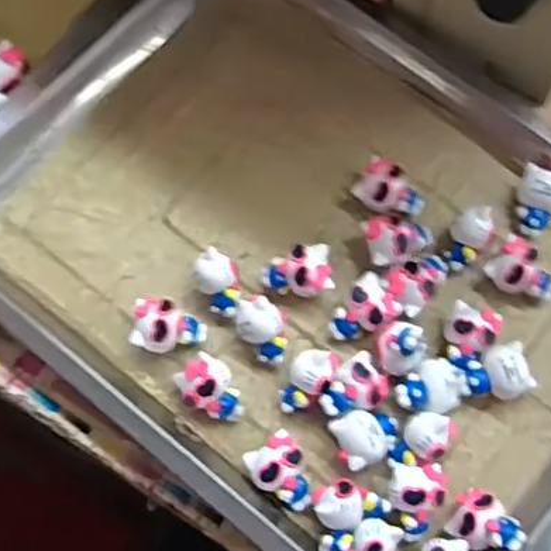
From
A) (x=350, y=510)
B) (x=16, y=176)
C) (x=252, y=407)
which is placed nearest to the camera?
(x=350, y=510)

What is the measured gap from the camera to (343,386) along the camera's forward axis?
1.252ft

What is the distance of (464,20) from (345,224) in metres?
0.127

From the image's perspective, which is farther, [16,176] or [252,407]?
[16,176]

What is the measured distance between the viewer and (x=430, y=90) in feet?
1.523

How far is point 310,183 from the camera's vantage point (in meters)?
0.447

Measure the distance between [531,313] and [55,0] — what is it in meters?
0.322

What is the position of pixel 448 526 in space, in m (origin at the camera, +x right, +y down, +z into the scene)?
(0.081, 0.117, 0.367)

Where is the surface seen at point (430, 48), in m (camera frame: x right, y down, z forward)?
(0.089, -0.129, 0.471)

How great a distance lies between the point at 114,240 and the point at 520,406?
0.743 feet

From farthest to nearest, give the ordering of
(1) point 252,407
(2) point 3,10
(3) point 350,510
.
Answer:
(2) point 3,10
(1) point 252,407
(3) point 350,510

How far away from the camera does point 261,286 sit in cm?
41.6

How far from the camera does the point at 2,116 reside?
447 millimetres

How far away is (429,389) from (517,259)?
0.082 m

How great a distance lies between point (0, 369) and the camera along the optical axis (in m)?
0.408

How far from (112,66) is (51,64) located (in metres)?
0.032

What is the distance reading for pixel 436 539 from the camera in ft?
1.183

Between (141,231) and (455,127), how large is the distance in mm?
182

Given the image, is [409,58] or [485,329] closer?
[485,329]

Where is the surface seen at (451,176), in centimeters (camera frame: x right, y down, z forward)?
(9.6, -5.4, 44.5)

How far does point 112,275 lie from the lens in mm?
426

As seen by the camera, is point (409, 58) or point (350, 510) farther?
point (409, 58)

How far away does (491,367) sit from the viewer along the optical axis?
38.8 centimetres
